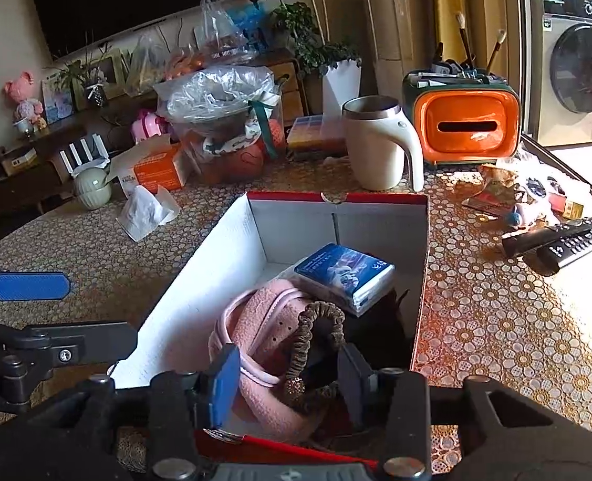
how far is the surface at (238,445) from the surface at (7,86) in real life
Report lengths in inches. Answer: 99.1 inches
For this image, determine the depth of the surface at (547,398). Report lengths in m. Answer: 0.284 metres
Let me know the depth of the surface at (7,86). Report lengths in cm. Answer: 175.4 centimetres
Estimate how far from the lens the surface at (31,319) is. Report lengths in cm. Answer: 51.2 centimetres
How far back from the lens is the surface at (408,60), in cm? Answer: 165.4 centimetres
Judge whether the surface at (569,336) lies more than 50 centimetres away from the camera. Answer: Nope
